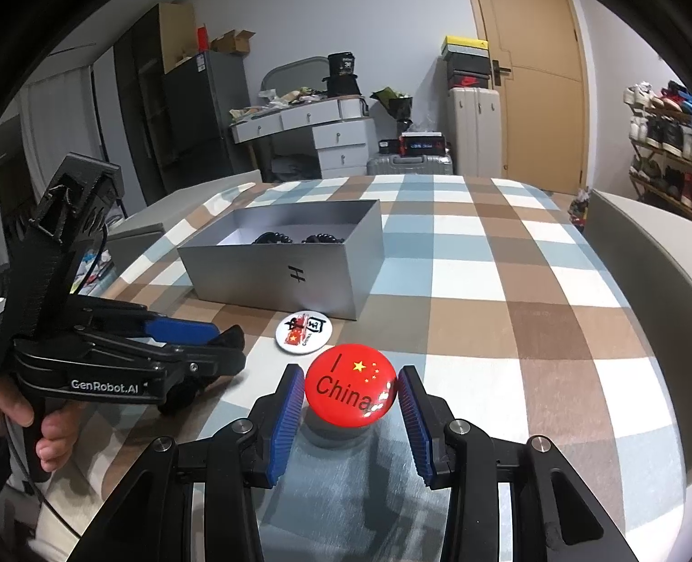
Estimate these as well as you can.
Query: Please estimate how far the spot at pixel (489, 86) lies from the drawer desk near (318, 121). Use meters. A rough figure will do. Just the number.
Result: 1.09
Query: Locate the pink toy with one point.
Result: No pink toy in view.
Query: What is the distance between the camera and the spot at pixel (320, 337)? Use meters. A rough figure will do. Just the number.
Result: 0.20
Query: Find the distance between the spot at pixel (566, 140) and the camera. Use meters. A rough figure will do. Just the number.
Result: 1.48
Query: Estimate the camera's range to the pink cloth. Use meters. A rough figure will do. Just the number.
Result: Not in this picture.
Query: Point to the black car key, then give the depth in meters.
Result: Black car key not visible.
